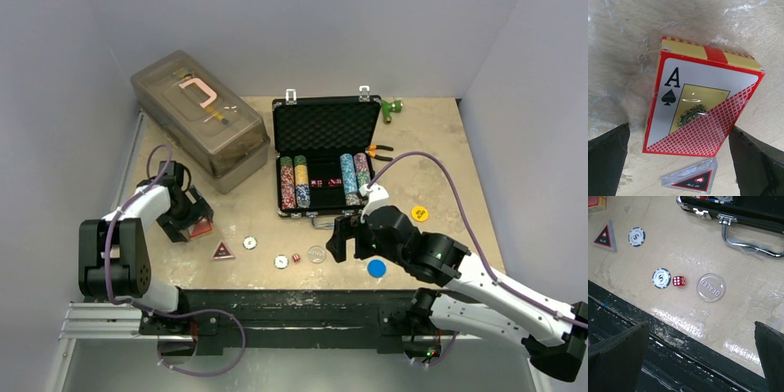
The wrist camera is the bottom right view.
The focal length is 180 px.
I need the distance between the fingertips and the red die at column 678, row 281. Reply in plain English.
Answer: Straight-line range from the fingertips to the red die at column 678, row 281: 18.2 centimeters.
